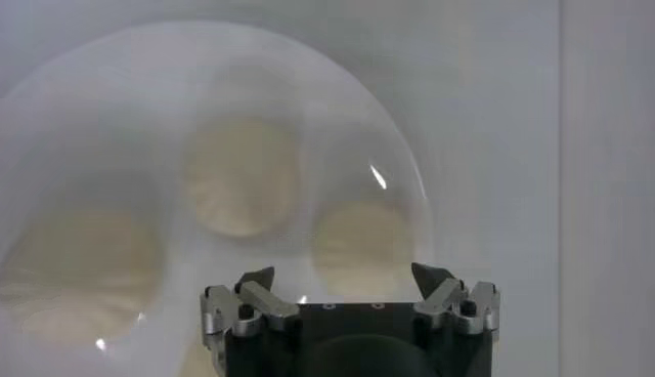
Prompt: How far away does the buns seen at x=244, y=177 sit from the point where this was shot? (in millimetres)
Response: Roughly 246 millimetres from the viewpoint.

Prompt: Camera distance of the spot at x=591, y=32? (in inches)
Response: Close to 14.5 inches.

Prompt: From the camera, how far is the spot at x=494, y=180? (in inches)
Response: The depth is 13.1 inches.

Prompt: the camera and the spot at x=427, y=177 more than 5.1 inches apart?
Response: Yes.

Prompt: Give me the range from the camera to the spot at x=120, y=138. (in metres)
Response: Its depth is about 0.216 metres.

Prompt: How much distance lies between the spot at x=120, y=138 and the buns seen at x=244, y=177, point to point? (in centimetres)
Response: About 8.2 centimetres apart.

